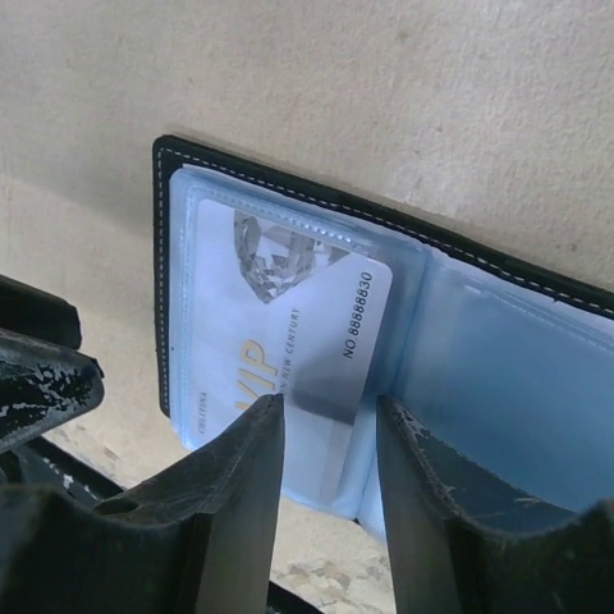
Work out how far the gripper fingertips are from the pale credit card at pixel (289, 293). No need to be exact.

The Euclidean distance from the gripper fingertips to the pale credit card is 3cm.

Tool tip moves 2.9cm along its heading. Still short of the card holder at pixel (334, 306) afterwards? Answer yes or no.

No

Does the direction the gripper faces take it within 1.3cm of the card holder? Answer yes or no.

No

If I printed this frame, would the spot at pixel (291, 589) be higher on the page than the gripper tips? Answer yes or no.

No.

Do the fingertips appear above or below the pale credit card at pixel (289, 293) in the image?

In the image, the fingertips are below the pale credit card at pixel (289, 293).

